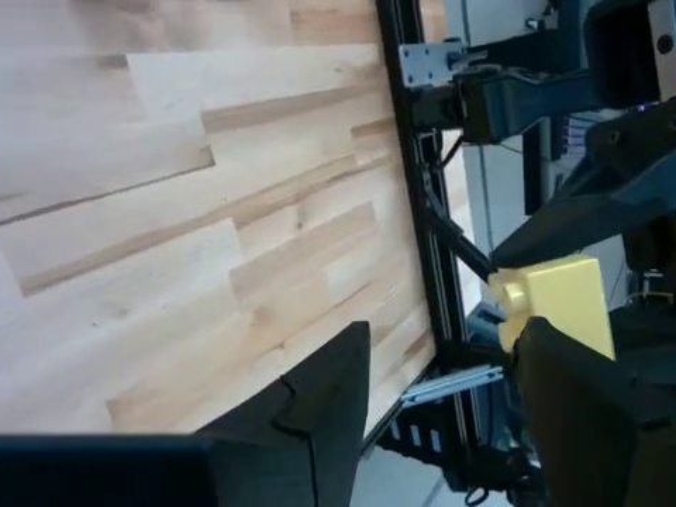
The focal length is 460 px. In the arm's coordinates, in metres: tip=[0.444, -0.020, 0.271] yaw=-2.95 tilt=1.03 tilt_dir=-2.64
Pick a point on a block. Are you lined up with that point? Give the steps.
Block: pixel (555, 302)
Going straight down, the gripper lands at: (6, 270)
Gap right in the picture ≈ 0.025 m
Gap up in the picture ≈ 0.006 m (measured in the arm's xy plane; from this camera angle, the point appears below the landing spot)
Picture right, in the arm's axes = (cos(yaw), sin(yaw)) = (cos(-2.95), sin(-2.95)) = (-0.982, -0.190)
Picture up, in the arm's axes = (-sin(yaw), cos(yaw)) = (0.190, -0.982)
Move = gap right · picture right + gap up · picture up = 0.025 · (-0.982, -0.190) + 0.006 · (0.190, -0.982) = (-0.023, -0.011) m
Target = tip + move = (0.444, -0.020) + (-0.023, -0.011) = (0.421, -0.031) m
Length of the move = √((-0.023)² + (-0.011)²) = 0.025 m
Lined up (within 0.02 m)? 0.025 ≥ 0.02, so no
